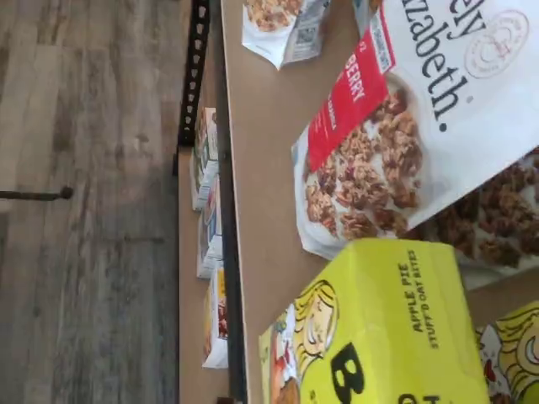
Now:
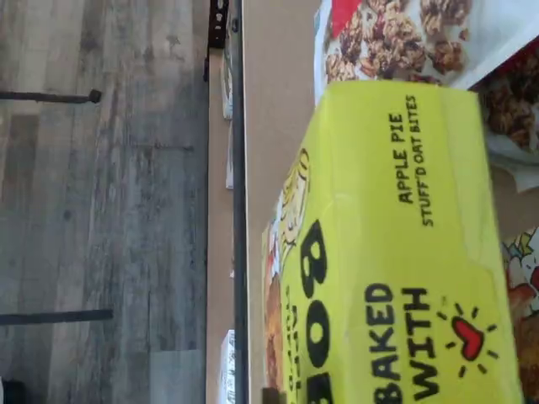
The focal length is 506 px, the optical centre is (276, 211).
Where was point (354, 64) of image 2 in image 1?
[330, 195]
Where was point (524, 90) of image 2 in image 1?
[465, 211]
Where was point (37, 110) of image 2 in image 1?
[9, 208]
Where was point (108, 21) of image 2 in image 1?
[79, 122]
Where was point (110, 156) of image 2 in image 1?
[80, 250]
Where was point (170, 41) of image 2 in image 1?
[140, 139]
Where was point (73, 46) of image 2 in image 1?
[45, 146]
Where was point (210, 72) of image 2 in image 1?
[180, 169]
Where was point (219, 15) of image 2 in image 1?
[188, 118]
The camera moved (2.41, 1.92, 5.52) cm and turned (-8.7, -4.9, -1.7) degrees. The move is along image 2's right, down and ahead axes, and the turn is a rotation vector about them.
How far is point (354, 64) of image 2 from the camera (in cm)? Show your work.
In image 1: (330, 195)
Lens distortion: small
Corrected for the turn = (330, 195) rotated by (8.7, 4.9, 1.7) degrees = (377, 119)
Parallax in y = 119 - 64 = 55 px
Pixels from centre = 119 - 211 = -92 px
Depth = (focal length * move down - pixels from centre * move ahead) / parallax = (506 * 1.92 - (-92) * 5.52) / 55 = (971.52 - (-507.84)) / 55 = 1479.36 / 55 = 26.9 cm
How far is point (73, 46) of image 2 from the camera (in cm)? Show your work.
In image 1: (45, 146)
Lens distortion: small
Corrected for the turn = (45, 146) rotated by (8.7, 4.9, 1.7) degrees = (92, 63)
Parallax in x = 92 - 73 = 19 px
Pixels from centre = 92 - 276 = -184 px
Depth = (focal length * move right - pixels from centre * move ahead) / parallax = (506 * 2.41 - (-184) * 5.52) / 19 = (1219.46 - (-1015.68)) / 19 = 2235.14 / 19 = 117.6 cm
